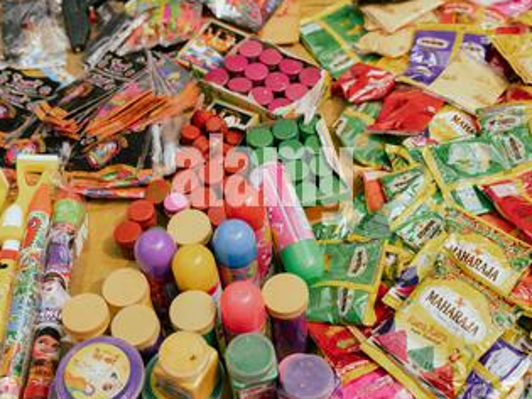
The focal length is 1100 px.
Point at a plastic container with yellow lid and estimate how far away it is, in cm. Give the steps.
Location: (287, 313)
Endpoints: (284, 273), (291, 354)
Size in pixels = sqrt((291 - 284)^2 + (354 - 273)^2) = 81 px
Actual size: about 7.4 cm
Depth = focal length * actual size / size in pixels = 1100 * 7.4 / 81 = 100.5 cm
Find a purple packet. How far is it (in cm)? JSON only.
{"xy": [482, 382], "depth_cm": 102.2}
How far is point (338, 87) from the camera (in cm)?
131.9
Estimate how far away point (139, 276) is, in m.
1.017
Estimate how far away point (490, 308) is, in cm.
105.5
